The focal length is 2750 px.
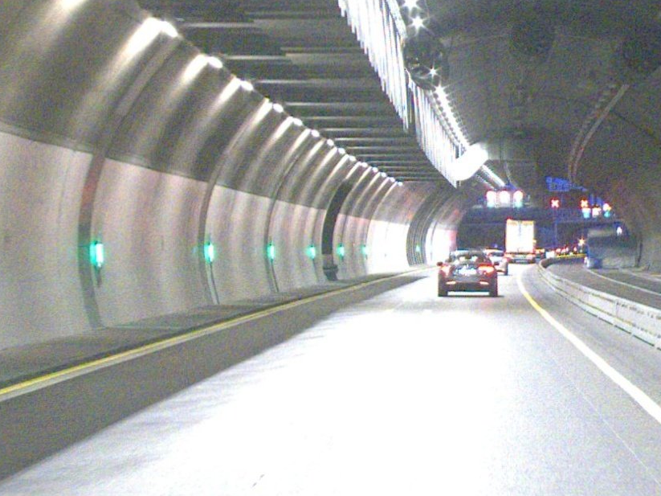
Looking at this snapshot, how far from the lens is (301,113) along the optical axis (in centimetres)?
7264

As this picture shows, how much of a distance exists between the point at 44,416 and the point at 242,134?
3920cm

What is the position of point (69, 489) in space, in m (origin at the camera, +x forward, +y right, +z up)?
(17.35, -1.63, -1.51)

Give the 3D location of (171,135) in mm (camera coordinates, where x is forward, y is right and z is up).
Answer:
(52468, -3013, 2117)

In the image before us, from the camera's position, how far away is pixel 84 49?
38786 millimetres

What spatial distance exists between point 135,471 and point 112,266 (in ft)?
95.5

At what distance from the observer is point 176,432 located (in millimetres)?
22677

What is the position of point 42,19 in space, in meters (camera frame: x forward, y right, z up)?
(34.48, -3.57, 2.81)

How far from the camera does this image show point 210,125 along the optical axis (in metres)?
56.9

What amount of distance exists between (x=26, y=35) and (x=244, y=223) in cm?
3733

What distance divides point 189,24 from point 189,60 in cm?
468

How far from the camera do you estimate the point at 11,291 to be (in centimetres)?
3777

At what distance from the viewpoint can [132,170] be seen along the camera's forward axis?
4908 centimetres

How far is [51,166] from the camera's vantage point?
133 ft

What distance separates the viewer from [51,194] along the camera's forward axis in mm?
41152

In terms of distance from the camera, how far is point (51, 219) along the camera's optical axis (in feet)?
136
